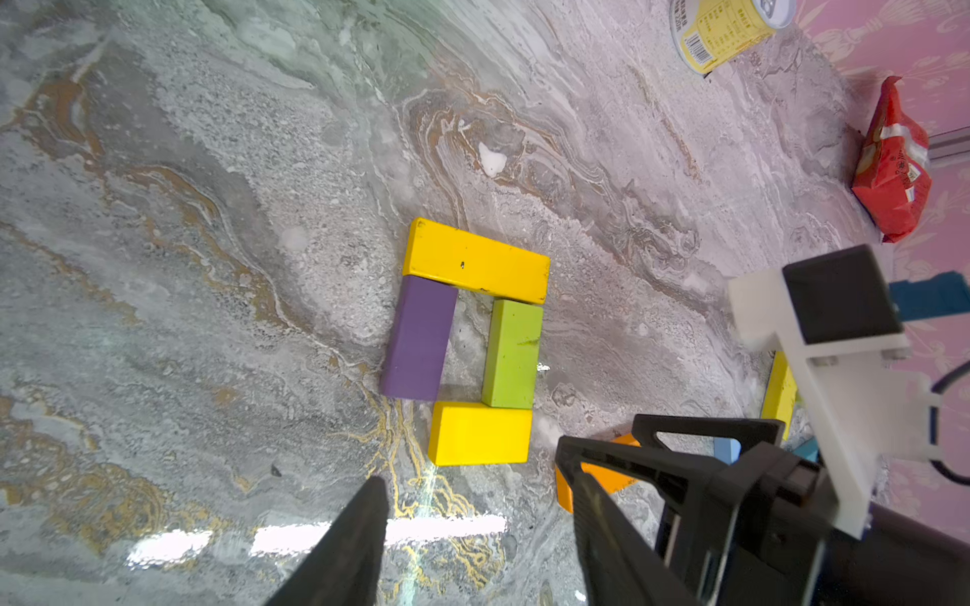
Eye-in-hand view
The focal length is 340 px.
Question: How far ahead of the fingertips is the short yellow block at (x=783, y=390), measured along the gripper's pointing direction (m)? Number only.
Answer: 0.212

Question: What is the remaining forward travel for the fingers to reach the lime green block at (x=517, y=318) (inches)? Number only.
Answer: 4.7

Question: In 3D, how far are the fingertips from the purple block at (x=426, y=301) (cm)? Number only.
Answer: 10.5

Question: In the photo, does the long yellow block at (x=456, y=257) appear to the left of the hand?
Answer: yes

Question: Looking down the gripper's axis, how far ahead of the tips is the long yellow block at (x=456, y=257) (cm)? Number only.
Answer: 11.8

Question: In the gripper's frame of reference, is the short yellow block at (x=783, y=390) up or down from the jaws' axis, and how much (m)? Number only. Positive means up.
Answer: -0.152

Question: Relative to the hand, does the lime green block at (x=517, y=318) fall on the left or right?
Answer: right

